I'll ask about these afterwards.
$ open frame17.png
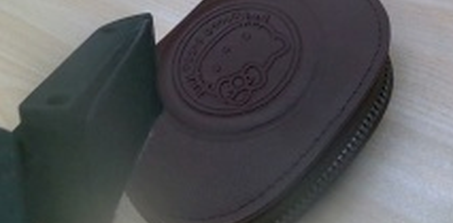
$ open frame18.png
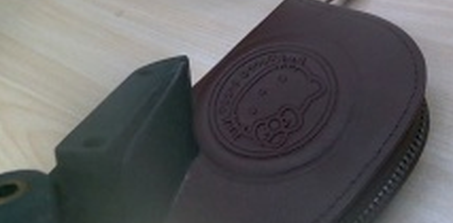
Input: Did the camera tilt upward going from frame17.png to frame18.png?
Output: Yes
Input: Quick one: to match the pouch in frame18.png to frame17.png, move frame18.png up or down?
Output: Up
